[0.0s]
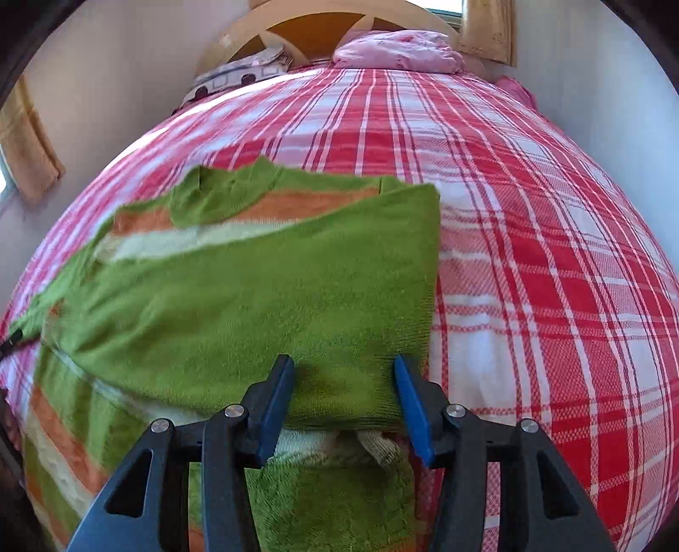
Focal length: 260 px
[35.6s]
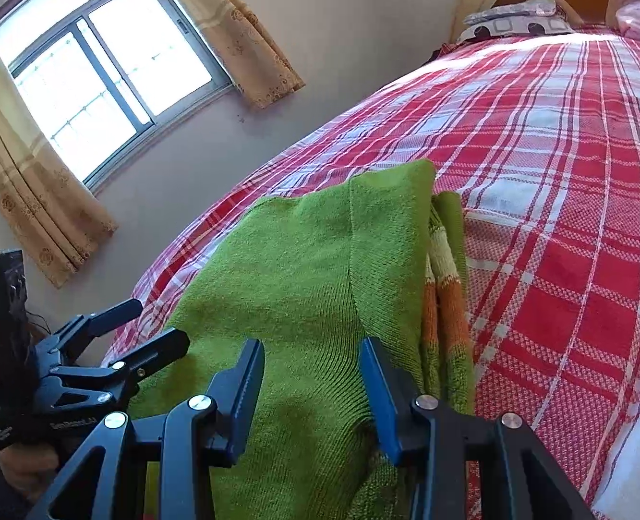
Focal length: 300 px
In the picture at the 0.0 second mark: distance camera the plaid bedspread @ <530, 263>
Looks like 15.9 centimetres.
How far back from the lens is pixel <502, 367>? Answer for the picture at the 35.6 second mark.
Roughly 11.6 centimetres.
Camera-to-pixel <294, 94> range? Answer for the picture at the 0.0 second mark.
Maybe 51.9 centimetres.
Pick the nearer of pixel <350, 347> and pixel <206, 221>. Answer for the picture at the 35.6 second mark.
Pixel <350, 347> sits closer.
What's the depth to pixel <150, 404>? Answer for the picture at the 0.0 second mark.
I'd estimate 10.5 centimetres.
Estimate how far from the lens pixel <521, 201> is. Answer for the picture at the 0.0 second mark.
It's 19.9 centimetres away.
